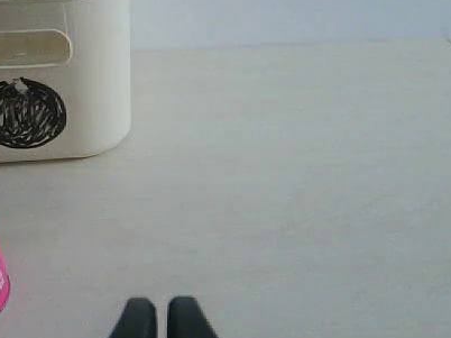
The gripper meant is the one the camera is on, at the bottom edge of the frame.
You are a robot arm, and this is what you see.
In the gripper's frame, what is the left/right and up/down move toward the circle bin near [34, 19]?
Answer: left by 89 millimetres; up by 47 millimetres
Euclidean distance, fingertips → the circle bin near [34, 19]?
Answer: 316 millimetres
